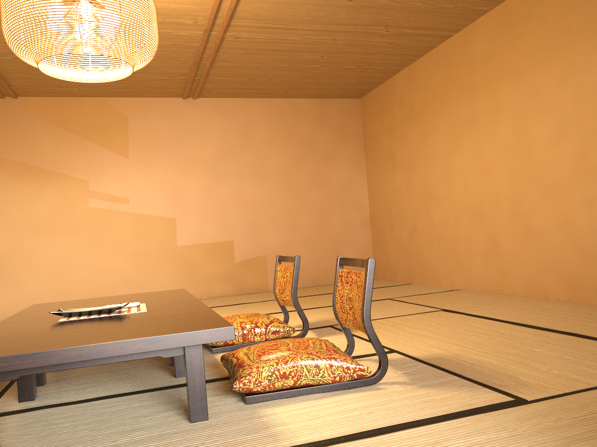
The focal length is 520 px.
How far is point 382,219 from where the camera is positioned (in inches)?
265

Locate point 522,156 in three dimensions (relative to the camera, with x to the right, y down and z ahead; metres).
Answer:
(1.85, -0.64, 4.28)

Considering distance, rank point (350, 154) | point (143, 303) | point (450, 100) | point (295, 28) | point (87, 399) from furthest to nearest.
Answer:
point (350, 154), point (450, 100), point (295, 28), point (143, 303), point (87, 399)

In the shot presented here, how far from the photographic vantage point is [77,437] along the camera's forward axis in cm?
187

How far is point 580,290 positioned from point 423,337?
1533mm

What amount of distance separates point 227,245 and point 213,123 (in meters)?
1.55

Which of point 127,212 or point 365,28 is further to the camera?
point 127,212

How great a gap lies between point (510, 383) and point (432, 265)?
3664mm

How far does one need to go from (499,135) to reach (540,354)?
254cm

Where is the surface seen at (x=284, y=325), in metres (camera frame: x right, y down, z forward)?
(-0.09, 0.58, 3.25)

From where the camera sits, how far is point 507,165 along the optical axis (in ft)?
14.6

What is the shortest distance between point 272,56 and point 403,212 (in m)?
2.38

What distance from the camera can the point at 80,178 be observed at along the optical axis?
600 cm

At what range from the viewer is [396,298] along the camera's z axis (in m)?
4.98

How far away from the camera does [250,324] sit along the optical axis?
3.20 meters

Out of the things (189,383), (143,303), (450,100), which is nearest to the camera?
(189,383)

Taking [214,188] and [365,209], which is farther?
[365,209]

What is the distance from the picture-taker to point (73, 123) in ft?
19.7

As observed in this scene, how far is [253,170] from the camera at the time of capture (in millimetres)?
6625

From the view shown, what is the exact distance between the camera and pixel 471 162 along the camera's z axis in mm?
4905

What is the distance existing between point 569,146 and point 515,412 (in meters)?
2.71

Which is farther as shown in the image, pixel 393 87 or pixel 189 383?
pixel 393 87

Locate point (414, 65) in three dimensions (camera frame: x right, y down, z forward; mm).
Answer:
(1289, -1869, 5730)
